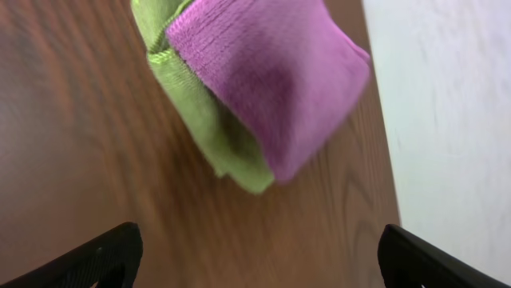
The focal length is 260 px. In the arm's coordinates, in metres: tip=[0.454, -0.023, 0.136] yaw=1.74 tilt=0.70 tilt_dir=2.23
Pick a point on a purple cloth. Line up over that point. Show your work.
Purple cloth: pixel (267, 50)
Where the gripper would land: (150, 164)
Gap right in the picture ≈ 0.078 m
Gap up in the picture ≈ 0.090 m
Picture right, in the arm's axes = (cos(yaw), sin(yaw)) = (cos(1.74), sin(1.74)) = (-0.168, 0.986)
Picture up, in the arm's axes = (-sin(yaw), cos(yaw)) = (-0.986, -0.168)
Move = gap right × picture right + gap up × picture up = 0.078 × (-0.168, 0.986) + 0.090 × (-0.986, -0.168) = (-0.102, 0.062) m
New position = tip + move = (0.454, -0.023) + (-0.102, 0.062) = (0.352, 0.039) m
Distance to move = √((-0.102)² + 0.062²) = 0.119 m
Lined up already (within 0.02 m)? 0.119 ≥ 0.02, so no
